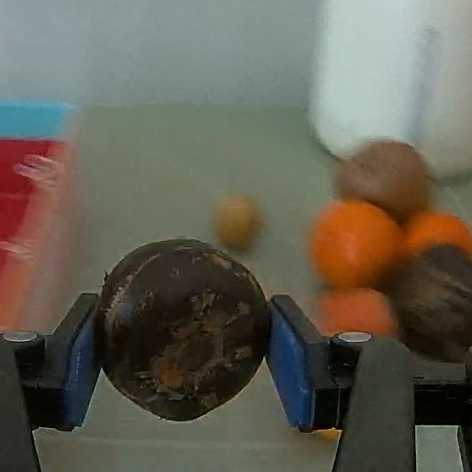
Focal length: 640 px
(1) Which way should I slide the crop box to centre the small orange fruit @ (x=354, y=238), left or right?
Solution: right
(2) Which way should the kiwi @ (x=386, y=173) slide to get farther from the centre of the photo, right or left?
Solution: right
